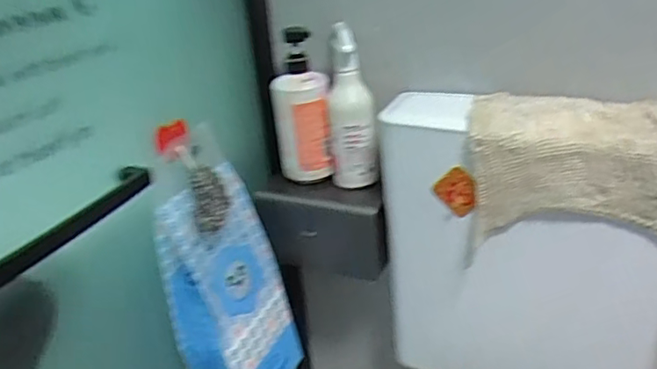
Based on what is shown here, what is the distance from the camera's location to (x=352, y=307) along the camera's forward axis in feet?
3.60

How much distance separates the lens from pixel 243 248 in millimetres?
857

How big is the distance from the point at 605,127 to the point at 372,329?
64.7cm

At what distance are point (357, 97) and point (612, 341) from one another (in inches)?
19.03

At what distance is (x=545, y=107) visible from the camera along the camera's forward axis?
2.363 ft

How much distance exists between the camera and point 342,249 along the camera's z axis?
91.2 cm

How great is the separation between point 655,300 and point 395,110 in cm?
41.2

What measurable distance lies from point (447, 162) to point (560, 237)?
17.0 cm

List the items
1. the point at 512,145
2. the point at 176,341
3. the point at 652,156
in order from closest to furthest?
the point at 652,156 < the point at 512,145 < the point at 176,341

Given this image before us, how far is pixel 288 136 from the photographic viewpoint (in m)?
0.89

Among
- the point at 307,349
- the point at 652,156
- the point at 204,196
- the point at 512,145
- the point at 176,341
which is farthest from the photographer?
the point at 307,349

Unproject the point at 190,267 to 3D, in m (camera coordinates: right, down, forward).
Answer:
(-0.184, 0.110, 0.771)

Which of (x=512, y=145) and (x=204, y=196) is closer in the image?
(x=512, y=145)

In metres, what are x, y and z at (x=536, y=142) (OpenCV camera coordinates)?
(0.243, -0.049, 0.680)

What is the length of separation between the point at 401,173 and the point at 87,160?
0.40 meters

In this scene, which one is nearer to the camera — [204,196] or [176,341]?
[204,196]

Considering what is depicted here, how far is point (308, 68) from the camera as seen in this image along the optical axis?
882 mm

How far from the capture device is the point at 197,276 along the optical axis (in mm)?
779

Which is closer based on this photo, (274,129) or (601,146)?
(601,146)

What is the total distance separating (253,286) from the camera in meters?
0.86

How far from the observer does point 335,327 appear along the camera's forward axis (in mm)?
1132

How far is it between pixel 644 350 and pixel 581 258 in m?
0.17

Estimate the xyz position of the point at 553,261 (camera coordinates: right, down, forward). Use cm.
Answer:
(29.0, 9.9, 74.5)
